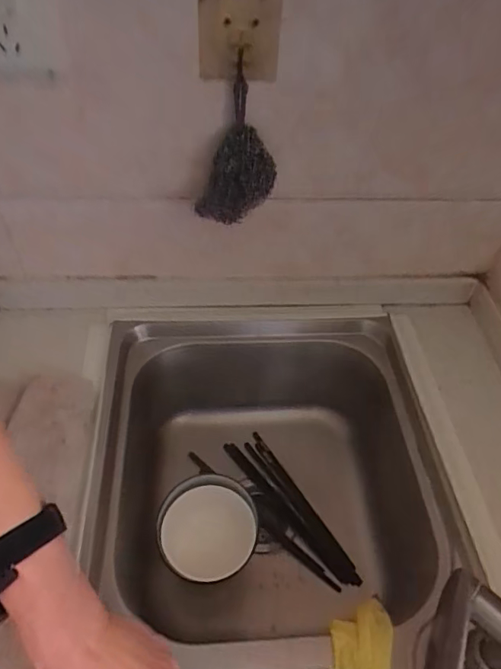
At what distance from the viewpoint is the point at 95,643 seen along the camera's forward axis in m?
0.307

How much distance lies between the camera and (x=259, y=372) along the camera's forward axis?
707 millimetres

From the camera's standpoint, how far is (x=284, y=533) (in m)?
0.668

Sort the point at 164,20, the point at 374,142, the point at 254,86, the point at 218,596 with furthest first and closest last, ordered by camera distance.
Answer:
1. the point at 218,596
2. the point at 374,142
3. the point at 254,86
4. the point at 164,20

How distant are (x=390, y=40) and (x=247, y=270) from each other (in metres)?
0.302

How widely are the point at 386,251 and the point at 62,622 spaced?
56.3 cm

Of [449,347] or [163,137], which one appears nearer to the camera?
[163,137]

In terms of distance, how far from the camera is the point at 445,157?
1.966 feet

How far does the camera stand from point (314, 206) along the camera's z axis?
1.979 feet

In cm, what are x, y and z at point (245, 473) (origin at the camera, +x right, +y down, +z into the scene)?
(-0.7, 20.7, 72.0)

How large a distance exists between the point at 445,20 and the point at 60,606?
629 mm

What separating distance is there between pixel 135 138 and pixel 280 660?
0.525 m

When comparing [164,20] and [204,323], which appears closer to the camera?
[164,20]

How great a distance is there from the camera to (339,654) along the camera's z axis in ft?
1.411

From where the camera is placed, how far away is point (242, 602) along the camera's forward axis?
62.4cm

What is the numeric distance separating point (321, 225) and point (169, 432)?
364 millimetres

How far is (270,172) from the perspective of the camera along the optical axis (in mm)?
492

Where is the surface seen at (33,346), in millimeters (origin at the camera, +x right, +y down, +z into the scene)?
(-303, 17, 676)

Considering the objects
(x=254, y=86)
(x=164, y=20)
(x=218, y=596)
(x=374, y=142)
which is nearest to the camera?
(x=164, y=20)

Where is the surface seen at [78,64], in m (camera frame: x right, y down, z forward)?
(-0.158, -0.249, 0.445)

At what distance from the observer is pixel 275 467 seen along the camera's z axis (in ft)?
2.381

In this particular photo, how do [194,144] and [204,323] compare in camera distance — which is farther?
[204,323]

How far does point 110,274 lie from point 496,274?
0.539m
